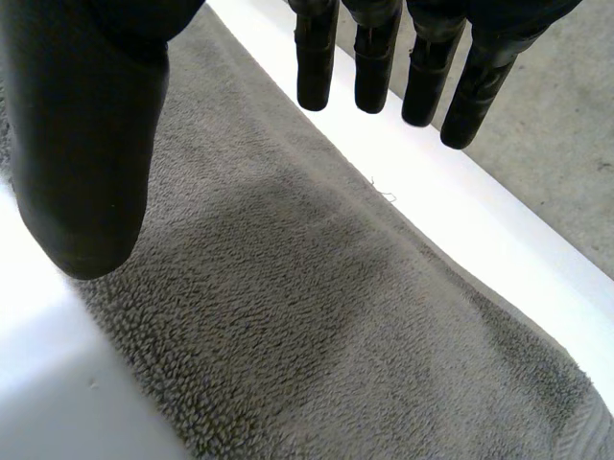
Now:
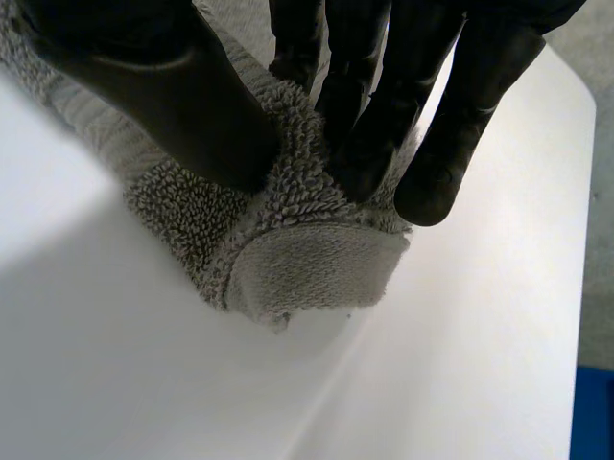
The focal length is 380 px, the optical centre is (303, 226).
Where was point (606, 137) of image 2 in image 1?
out of view
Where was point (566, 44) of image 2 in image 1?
out of view
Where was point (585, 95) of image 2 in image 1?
out of view
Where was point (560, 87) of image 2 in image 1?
out of view
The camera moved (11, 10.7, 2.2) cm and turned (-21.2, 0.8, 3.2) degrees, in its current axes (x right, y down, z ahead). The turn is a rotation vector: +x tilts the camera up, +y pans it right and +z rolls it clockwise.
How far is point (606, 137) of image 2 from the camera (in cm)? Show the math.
Match in image 1: out of view, so can't triangulate
Estimated depth: about 53.9 cm
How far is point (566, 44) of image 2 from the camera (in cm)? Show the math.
Match in image 1: out of view, so can't triangulate
Estimated depth: about 50.5 cm
